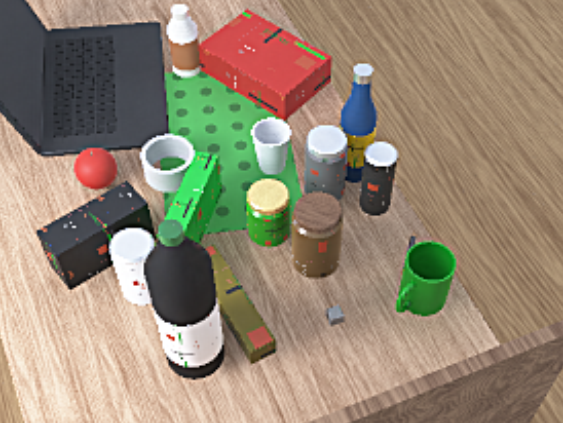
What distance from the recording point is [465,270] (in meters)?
2.326

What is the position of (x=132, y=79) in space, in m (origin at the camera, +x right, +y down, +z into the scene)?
(-0.283, -0.250, 1.594)

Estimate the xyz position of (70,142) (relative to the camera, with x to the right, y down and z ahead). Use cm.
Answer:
(-37.6, -12.1, 149.0)

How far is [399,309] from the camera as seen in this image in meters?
1.219

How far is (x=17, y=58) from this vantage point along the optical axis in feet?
4.934

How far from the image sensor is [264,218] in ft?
4.232

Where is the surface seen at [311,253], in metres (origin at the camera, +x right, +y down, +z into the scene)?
(0.046, 0.066, 1.255)

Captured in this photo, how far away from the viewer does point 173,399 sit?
3.871 ft

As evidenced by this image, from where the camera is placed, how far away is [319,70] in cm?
154.7

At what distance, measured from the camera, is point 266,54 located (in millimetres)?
1560

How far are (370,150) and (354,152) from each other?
8.0cm

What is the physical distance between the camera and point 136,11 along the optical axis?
5.710 ft

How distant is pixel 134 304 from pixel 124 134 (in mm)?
362

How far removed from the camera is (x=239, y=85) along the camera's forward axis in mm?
1566
